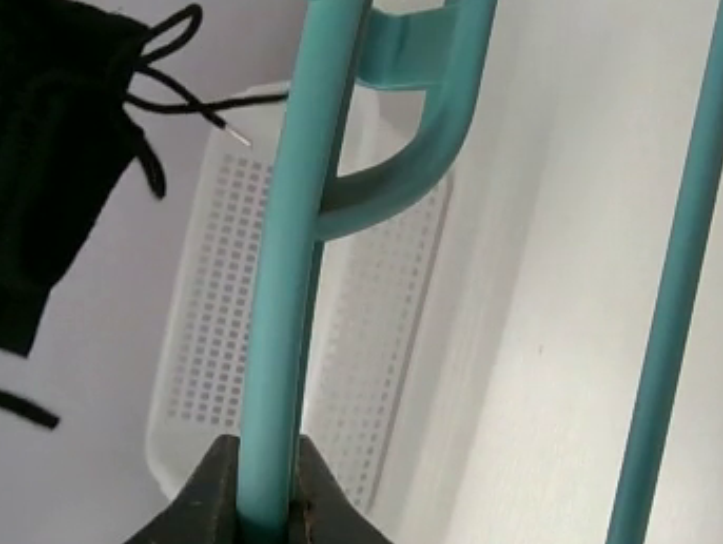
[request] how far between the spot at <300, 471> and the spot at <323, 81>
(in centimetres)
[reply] 5.3 centimetres
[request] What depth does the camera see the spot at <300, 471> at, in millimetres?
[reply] 115 millimetres
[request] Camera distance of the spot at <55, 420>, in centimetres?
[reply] 79.8 centimetres
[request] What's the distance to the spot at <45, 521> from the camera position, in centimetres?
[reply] 80.5 centimetres
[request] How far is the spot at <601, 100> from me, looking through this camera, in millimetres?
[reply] 525 millimetres
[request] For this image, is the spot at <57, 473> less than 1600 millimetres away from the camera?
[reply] yep
